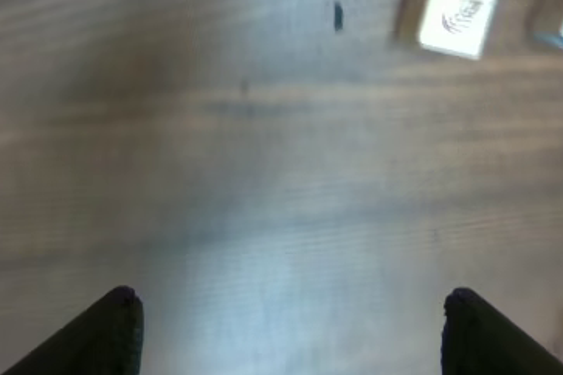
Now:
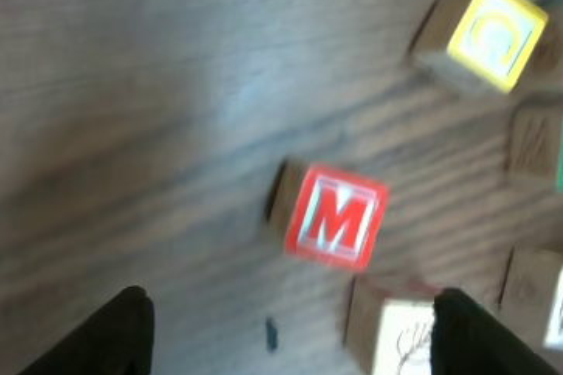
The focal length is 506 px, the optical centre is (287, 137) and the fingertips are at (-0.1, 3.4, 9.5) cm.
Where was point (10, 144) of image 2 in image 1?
out of view
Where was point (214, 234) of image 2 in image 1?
out of view
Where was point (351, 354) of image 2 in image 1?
[401, 40]
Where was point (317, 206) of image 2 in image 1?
out of view
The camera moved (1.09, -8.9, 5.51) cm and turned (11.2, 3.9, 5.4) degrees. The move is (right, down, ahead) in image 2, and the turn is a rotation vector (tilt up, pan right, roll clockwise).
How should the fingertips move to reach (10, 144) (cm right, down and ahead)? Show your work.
Match in image 1: out of view, so can't triangulate
Depth by eye: about 17.5 cm
Right of the camera = (x - centre x) * depth / focal length = (10 - 287) * 17.5 / 506 = -9.6 cm
Down from the camera = (y - centre y) * depth / focal length = (144 - 137) * 17.5 / 506 = 0.2 cm
From the fingertips = (right, down, depth) - fingertips = (-9.6, 0.2, 17.5) - (-0.1, 3.4, 9.5) = (-9.5, -3.2, 8.0) cm
Would closing now pinch that exact spot? no
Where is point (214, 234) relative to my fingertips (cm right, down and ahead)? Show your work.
Match in image 1: out of view, so can't triangulate
Depth by eye: about 19.1 cm
Right of the camera = (x - centre x) * depth / focal length = (214 - 287) * 19.1 / 506 = -2.8 cm
Down from the camera = (y - centre y) * depth / focal length = (234 - 137) * 19.1 / 506 = 3.7 cm
From the fingertips = (right, down, depth) - fingertips = (-2.8, 3.7, 19.1) - (-0.1, 3.4, 9.5) = (-2.7, 0.3, 9.6) cm
Would closing now pinch that exact spot? no
